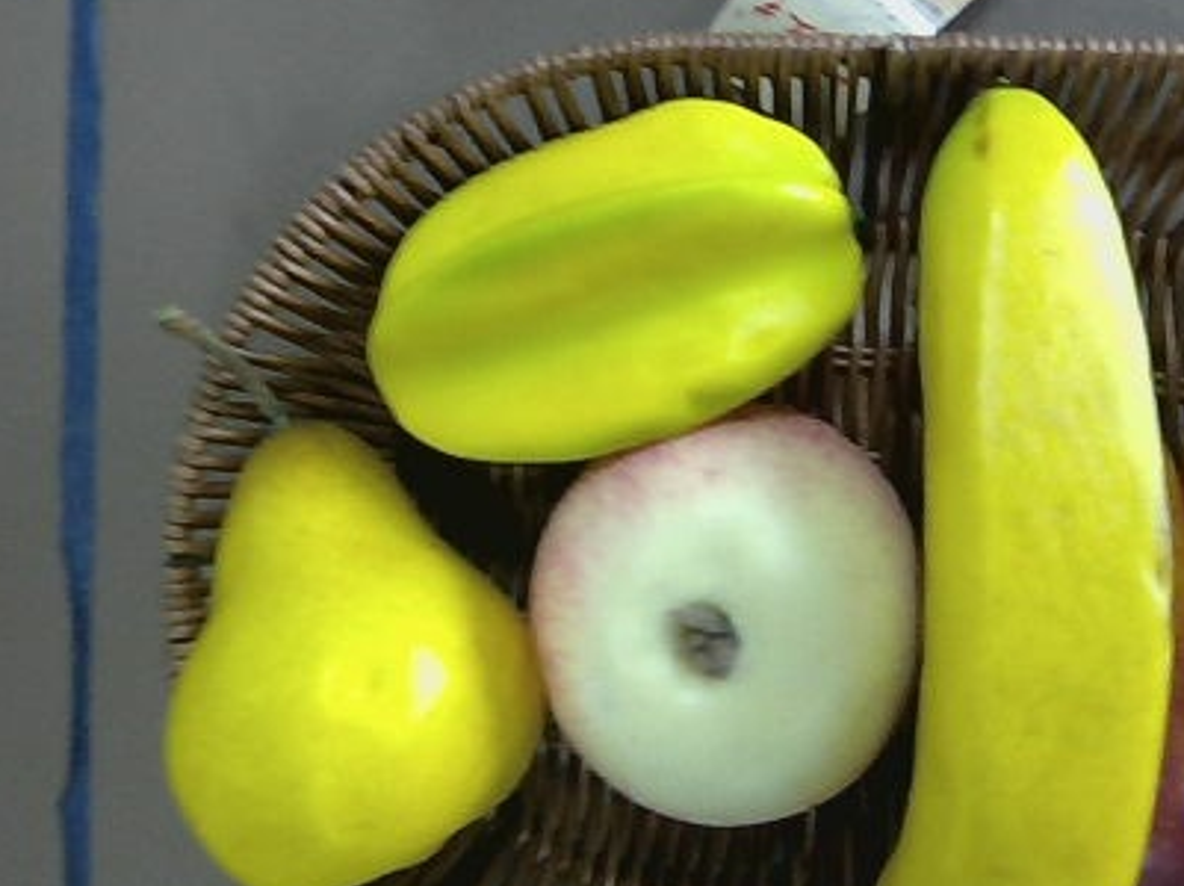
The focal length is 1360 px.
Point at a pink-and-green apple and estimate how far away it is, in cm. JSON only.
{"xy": [724, 574], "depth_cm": 24.8}
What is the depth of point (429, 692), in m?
0.253
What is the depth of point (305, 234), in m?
0.298
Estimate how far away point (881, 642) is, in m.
0.248
